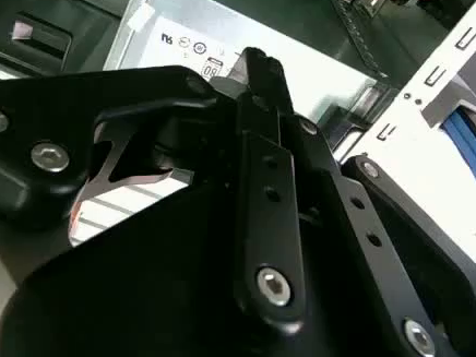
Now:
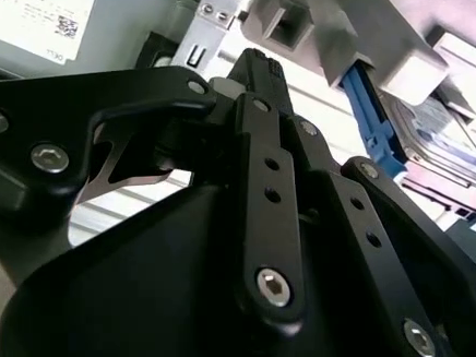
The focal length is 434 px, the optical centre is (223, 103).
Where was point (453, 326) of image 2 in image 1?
on the gripper
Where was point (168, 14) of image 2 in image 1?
[358, 94]
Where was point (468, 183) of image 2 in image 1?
out of view
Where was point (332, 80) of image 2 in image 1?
[433, 122]
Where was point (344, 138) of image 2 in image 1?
[426, 168]
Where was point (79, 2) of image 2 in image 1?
hidden
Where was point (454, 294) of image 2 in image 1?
on the gripper
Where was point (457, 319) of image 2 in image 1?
on the gripper
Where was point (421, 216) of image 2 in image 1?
on the gripper
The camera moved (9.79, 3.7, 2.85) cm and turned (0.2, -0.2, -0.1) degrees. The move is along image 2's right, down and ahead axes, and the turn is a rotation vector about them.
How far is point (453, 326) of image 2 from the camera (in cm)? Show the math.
Same point in image 1: it moves with the camera, so can't triangulate
Depth by eye: about 8.5 cm
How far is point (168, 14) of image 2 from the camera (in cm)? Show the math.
Same point in image 1: (358, 94)
Lens distortion: small
Corrected for the turn = (358, 94) rotated by (-0.2, 0.2, 0.1) degrees = (360, 96)
Shift in x = 360 - 168 = 192 px
Pixels from centre = 360 - 223 = 137 px
Depth = (focal length * move right - pixels from centre * move ahead) / shift = (434 * 9.79 - 137 * 2.85) / 192 = (4248.86 - 390.45) / 192 = 3858.41 / 192 = 20.1 cm
